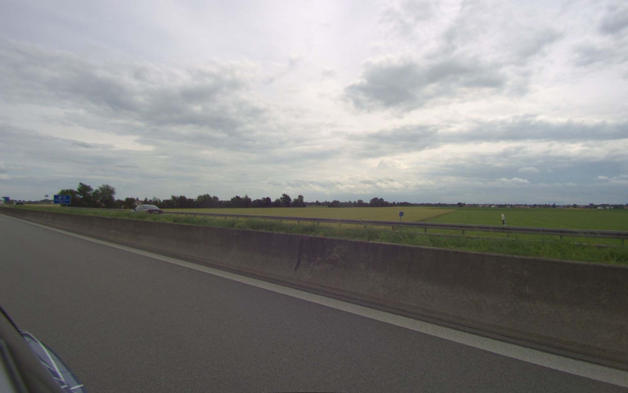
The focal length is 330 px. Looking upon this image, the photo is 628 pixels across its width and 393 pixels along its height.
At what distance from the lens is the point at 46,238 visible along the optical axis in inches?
532

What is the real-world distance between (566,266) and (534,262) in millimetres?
276

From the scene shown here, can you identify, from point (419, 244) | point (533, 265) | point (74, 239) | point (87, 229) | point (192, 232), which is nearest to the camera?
point (533, 265)

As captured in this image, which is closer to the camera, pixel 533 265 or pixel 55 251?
pixel 533 265

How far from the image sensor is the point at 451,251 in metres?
4.14

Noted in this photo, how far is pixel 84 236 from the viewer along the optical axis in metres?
14.1

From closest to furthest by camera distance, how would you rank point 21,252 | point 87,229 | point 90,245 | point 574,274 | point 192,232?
point 574,274 → point 192,232 → point 21,252 → point 90,245 → point 87,229

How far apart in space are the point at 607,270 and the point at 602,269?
4 cm

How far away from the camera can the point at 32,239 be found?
13.3 m

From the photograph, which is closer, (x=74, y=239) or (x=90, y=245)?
(x=90, y=245)

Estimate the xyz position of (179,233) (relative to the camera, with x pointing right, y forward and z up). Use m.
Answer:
(-3.62, 9.07, -1.03)

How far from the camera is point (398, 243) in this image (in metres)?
4.70

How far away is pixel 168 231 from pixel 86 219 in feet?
28.7

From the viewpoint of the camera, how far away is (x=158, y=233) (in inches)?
390

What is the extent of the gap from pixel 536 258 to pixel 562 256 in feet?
0.98

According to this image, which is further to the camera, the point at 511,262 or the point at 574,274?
the point at 511,262

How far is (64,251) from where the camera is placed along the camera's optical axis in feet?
32.1

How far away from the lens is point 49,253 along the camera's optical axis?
31.0ft

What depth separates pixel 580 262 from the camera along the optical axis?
334 centimetres

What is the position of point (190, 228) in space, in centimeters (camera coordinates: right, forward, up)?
(-317, 872, -85)

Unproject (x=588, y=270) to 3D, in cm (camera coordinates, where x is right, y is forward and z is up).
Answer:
(280, 327, -73)

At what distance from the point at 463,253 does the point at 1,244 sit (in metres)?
15.0

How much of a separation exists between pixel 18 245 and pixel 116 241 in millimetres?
3153
